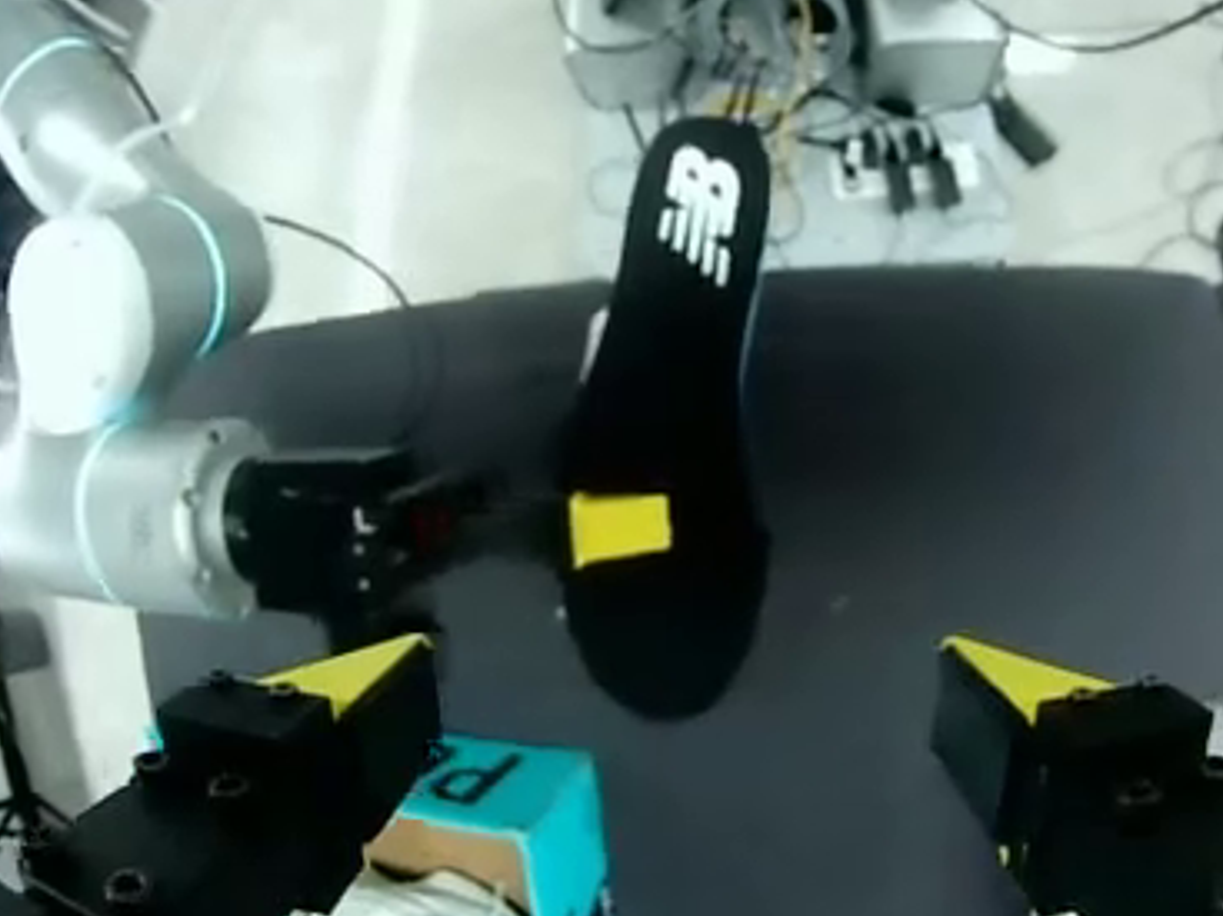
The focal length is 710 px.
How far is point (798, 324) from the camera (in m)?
0.557
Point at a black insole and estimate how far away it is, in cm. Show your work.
Position in the image: (664, 624)
Edge pixels: (571, 419), (741, 419)
Size in the image = 741 - 571 = 170 px
True size: about 6.9 cm
Distance = focal length * true size / size in the image = 710 * 6.9 / 170 = 28.8 cm
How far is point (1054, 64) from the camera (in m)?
1.298
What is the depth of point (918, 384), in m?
0.536
